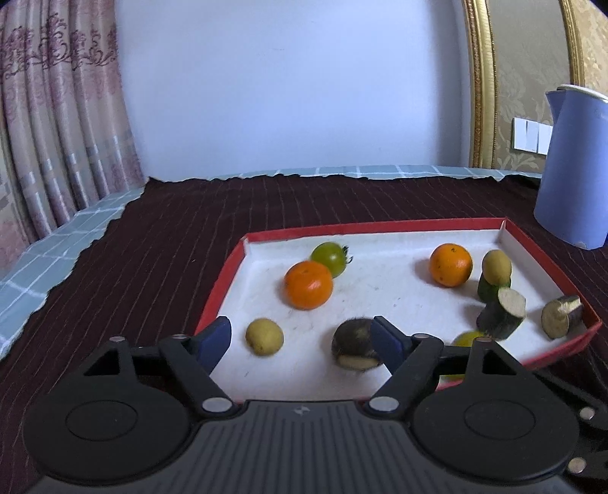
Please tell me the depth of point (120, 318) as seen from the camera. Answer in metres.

0.249 metres, roughly.

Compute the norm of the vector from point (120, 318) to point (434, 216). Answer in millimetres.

roughly 416 millimetres

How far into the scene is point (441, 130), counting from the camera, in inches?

Estimated at 28.5 inches.

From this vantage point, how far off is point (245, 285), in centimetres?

27.8 centimetres.

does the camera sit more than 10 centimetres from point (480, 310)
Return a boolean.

True

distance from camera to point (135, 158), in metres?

It's about 1.000 metres away.

